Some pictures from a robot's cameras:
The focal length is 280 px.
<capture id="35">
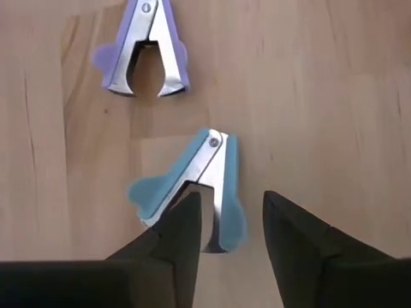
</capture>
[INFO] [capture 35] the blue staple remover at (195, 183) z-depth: 5.0 inches.
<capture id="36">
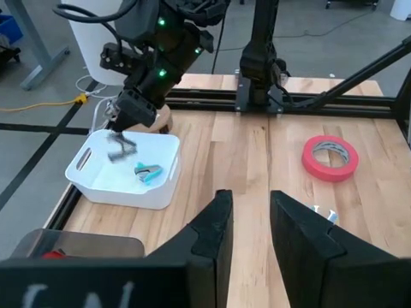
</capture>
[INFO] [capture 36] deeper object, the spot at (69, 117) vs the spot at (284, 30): The spot at (284, 30).
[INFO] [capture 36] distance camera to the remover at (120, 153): 25.0 inches.
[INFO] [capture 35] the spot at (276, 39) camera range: 5.2 inches.
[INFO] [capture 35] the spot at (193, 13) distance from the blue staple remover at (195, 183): 3.5 inches.
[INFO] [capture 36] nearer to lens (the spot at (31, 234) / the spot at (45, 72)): The spot at (31, 234).
